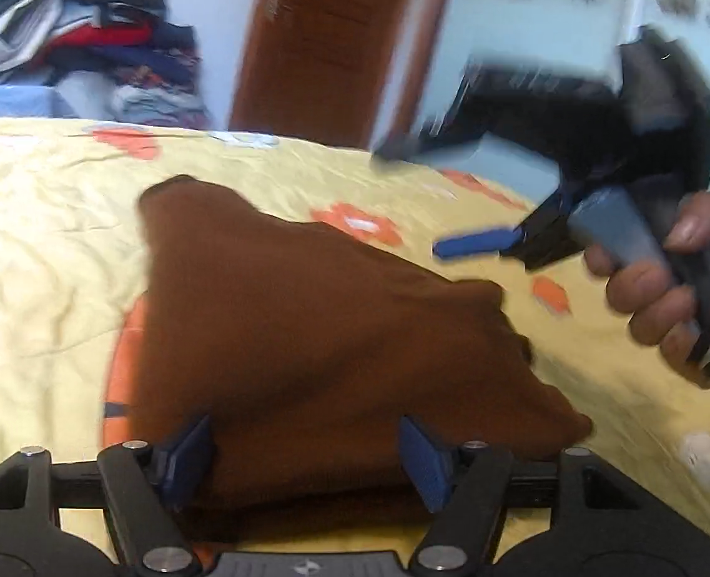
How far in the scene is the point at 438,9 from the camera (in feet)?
4.684

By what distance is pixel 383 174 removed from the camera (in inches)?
27.46

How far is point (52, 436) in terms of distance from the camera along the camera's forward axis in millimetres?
151

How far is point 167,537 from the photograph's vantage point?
2.41 inches

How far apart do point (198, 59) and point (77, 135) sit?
1764 mm

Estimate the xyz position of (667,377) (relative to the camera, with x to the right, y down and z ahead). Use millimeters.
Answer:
(304, 80, 371)

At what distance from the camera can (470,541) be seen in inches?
2.52

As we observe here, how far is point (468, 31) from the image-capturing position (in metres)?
1.355

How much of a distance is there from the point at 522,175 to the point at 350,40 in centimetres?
170.5

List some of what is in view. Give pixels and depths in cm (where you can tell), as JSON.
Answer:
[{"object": "small brown knit garment", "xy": [313, 342]}, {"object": "brown door", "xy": [345, 12], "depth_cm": 231.0}]

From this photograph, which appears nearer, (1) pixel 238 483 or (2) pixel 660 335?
(1) pixel 238 483

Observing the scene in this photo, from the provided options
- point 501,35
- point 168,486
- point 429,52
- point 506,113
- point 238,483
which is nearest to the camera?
point 168,486

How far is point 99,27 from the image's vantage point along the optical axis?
1.429 metres

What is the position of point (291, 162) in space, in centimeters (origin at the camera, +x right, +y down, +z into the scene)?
(-8.5, -17.6, 62.7)

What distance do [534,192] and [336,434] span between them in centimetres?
114.9

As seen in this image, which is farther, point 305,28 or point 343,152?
point 305,28

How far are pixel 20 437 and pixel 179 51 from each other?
2.169 meters

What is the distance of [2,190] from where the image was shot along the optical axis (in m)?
0.321
